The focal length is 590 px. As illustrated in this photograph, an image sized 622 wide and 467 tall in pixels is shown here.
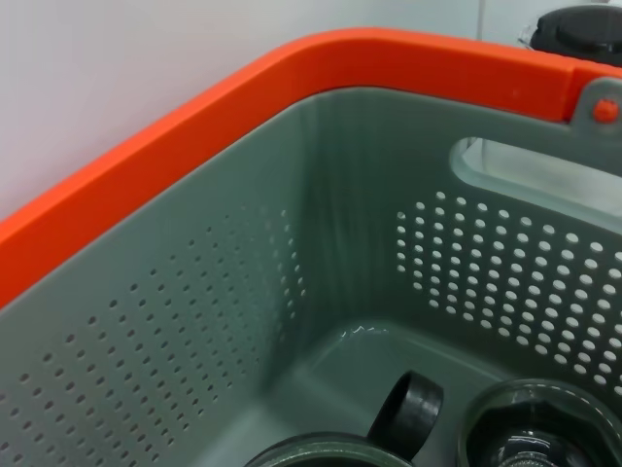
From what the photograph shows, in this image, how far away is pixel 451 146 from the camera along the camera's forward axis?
26.3cm

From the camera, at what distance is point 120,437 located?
0.270 metres

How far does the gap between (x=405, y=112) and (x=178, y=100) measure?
3.88 inches

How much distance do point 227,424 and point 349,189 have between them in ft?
0.491

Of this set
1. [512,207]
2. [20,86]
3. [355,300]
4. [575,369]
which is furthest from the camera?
[355,300]

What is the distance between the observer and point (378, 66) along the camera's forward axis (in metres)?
0.254

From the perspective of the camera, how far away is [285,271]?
314 mm

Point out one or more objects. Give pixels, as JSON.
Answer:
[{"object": "dark handle", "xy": [407, 412]}]

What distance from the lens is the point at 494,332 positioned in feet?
1.064

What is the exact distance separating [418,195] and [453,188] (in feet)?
0.064

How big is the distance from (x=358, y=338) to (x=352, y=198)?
0.104 metres

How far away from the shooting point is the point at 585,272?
264 mm

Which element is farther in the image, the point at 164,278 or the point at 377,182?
the point at 377,182

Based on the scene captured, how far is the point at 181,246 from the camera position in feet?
0.822

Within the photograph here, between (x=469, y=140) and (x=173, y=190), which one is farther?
(x=469, y=140)

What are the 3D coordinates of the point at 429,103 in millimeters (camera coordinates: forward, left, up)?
(255, -53, 57)

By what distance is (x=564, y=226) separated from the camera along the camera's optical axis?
25.5cm

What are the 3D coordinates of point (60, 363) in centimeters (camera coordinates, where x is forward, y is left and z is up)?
(22.8, 9.3, -4.8)
